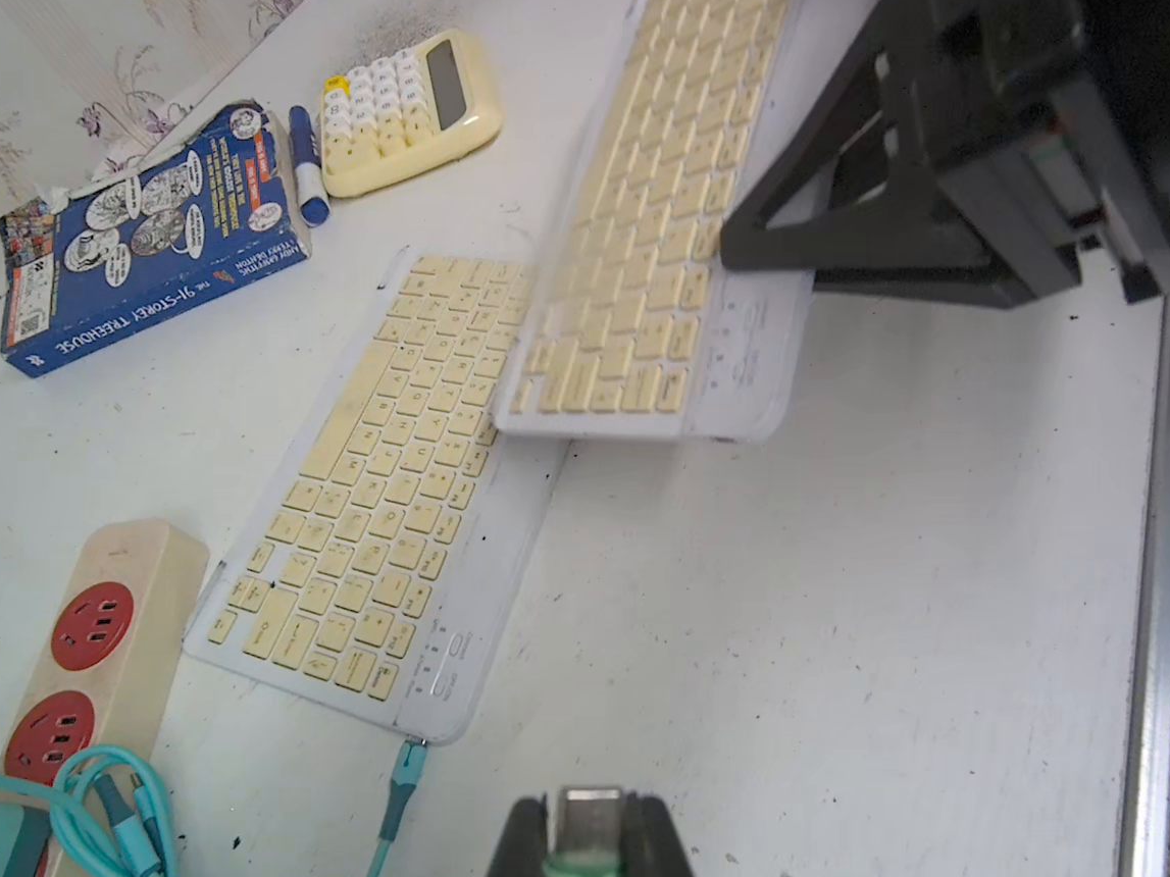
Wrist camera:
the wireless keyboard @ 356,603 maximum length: 23.7 cm
